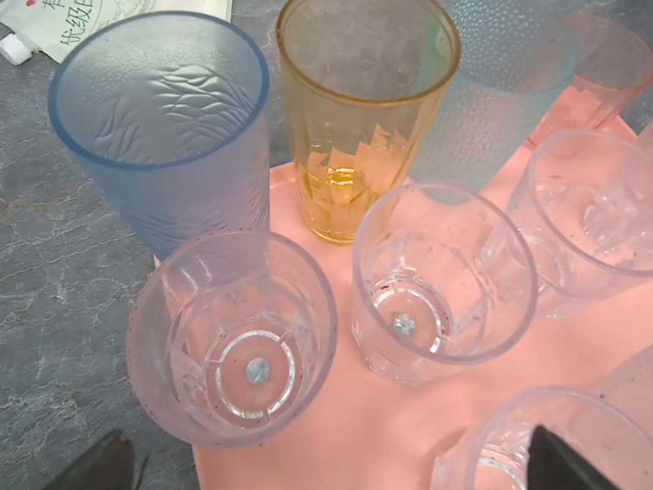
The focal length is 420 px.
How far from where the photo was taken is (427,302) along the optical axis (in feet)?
0.92

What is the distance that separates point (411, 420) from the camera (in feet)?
0.82

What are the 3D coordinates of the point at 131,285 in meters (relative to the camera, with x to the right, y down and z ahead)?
(-0.126, 0.023, 0.278)

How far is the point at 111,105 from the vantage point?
185 mm

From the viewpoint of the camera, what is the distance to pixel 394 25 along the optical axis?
211 mm

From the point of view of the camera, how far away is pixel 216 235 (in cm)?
19.3

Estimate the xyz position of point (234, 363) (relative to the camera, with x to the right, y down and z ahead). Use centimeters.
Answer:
(-5.4, 6.4, 25.7)

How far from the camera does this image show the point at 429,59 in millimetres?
201

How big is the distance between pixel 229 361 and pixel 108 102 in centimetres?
14.8

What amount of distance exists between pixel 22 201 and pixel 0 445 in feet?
0.49

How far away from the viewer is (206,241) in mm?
193

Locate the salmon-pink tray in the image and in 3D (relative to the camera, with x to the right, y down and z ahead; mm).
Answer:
(386, 425), at (34, 94, 249)

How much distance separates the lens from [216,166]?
156 mm

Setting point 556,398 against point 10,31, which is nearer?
point 556,398

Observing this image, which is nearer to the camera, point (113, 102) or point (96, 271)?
point (113, 102)

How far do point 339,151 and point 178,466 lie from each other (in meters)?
0.18

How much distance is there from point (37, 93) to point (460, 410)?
0.39 meters

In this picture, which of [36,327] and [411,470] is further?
[36,327]
